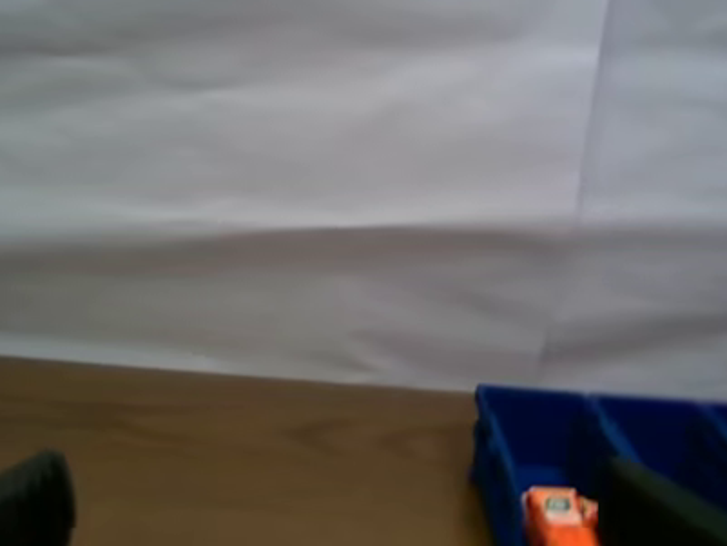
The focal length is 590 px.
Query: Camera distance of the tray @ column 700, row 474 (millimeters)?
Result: 510
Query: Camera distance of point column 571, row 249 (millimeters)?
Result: 613
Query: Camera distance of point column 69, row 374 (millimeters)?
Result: 635
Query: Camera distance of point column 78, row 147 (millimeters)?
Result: 582
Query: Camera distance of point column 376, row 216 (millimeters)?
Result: 603
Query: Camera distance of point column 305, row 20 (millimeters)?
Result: 547
